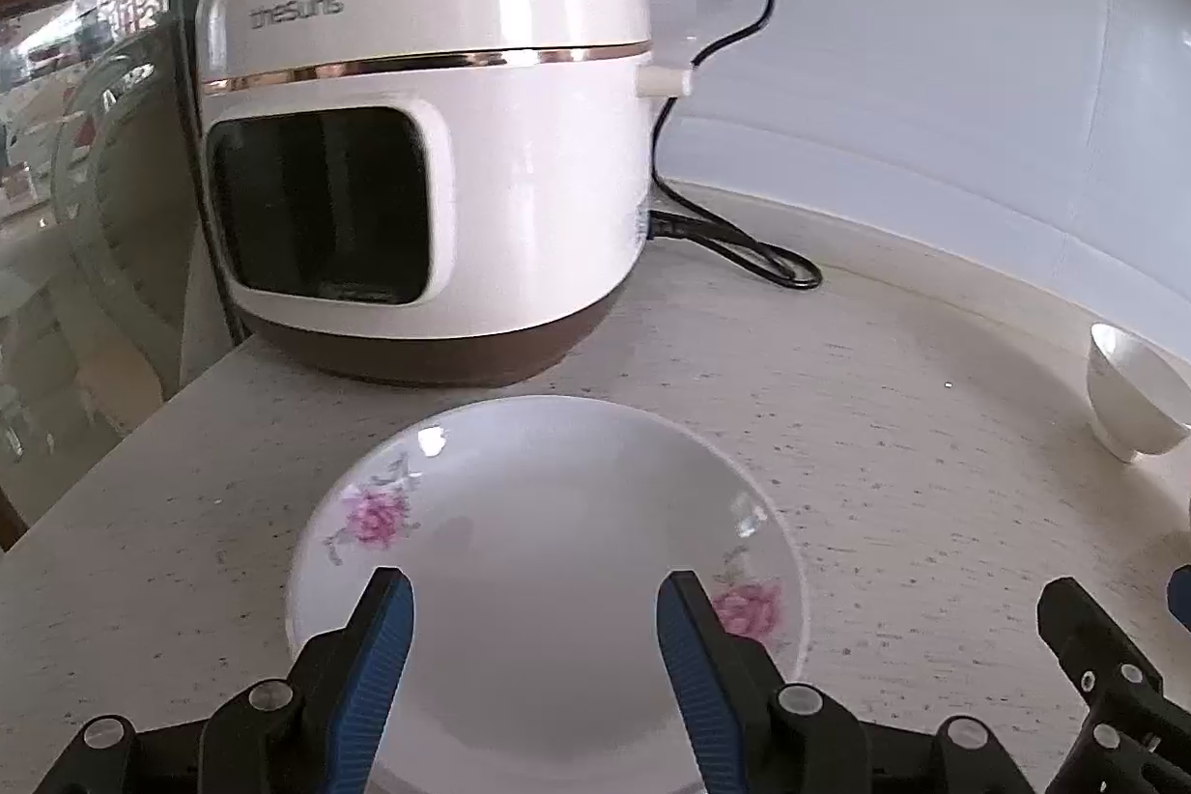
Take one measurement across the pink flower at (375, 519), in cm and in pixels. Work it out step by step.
Physical size ≈ 1.9 cm
Opposite edges: (375, 488), (375, 547)
Size in the image = 547 − 488 = 59 px
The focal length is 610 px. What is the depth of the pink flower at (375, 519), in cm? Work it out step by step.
Distance = focal length × physical size / size in the image = 610 × 1.9 / 59 = 19.6 cm
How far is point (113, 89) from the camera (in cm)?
38.1
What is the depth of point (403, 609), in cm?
10.7
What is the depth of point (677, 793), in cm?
11.4
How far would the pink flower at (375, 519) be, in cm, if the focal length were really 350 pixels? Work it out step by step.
Distance = focal length × physical size / size in the image = 350 × 1.9 / 59 = 11.3 cm
